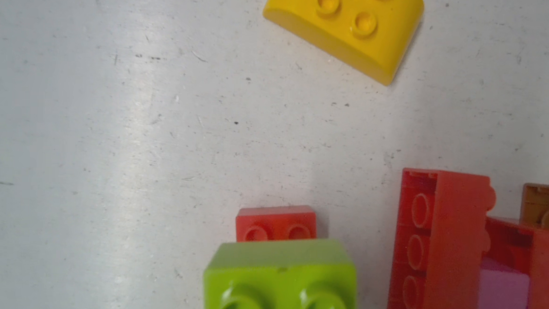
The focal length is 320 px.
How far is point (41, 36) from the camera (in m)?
0.136
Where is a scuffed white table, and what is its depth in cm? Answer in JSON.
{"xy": [82, 159], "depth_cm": 13.8}
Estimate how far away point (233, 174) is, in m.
0.141
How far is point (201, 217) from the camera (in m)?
0.141
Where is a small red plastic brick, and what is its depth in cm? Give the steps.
Location: (276, 223)
Edge pixels: (235, 225), (316, 222)
Size in the image = √((316 - 235)² + (225 - 222)²) = 81 px
True size ≈ 3.1 cm
Distance from the camera = focal length × true size / size in the image = 320 × 3.1 / 81 = 12.2 cm
